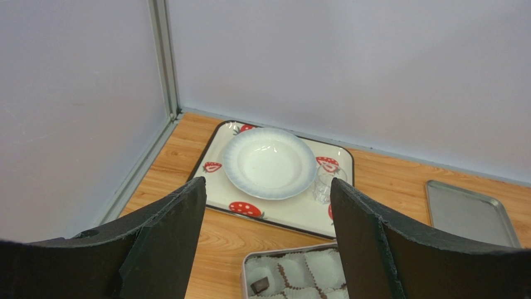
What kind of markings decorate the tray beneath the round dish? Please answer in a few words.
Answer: Red, strawberry-like motifs
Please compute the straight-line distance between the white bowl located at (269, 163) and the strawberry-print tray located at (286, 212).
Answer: approximately 12.5 centimeters
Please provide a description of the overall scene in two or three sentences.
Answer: A wooden surface is bordered by pale, plain walls, with a white dish resting on a dark-rimmed tray decorated with red motifs. A grey tray lies to the right, and a container with a quilted-looking interior holding a small dark object sits at the bottom. Two black gripper fingers extend into view from the lower left and lower right.
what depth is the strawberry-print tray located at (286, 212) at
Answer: approximately 55.5 centimeters
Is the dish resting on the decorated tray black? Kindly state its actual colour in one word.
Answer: White
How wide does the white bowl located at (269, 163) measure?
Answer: approximately 21.0 centimeters
